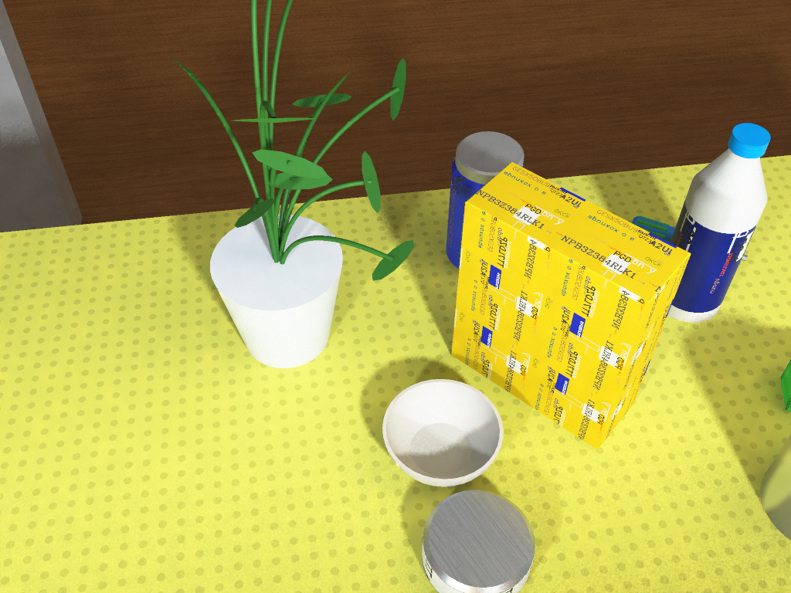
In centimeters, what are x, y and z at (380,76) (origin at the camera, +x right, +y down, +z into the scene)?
(-4.4, -65.1, 255.0)

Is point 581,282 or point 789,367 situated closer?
point 581,282

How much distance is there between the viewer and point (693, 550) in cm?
68.4

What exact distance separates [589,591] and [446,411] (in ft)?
0.617

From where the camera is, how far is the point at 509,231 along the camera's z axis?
648 mm

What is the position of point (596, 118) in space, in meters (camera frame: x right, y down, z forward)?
(0.564, -0.499, 2.423)

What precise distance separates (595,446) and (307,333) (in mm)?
267

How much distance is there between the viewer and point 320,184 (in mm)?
653

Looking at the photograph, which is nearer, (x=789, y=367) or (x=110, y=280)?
(x=789, y=367)

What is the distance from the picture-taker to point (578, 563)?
0.676 m

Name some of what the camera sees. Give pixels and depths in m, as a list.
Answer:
- bottle (719, 223): 0.739 m
- bowl (443, 432): 0.749 m

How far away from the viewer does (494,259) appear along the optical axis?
679 millimetres

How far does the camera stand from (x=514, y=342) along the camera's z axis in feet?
2.390

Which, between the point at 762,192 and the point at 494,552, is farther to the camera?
the point at 762,192

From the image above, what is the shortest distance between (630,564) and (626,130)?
1.893 meters

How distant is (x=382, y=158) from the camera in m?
2.304

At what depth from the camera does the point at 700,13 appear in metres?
2.786

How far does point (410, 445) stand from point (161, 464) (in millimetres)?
212
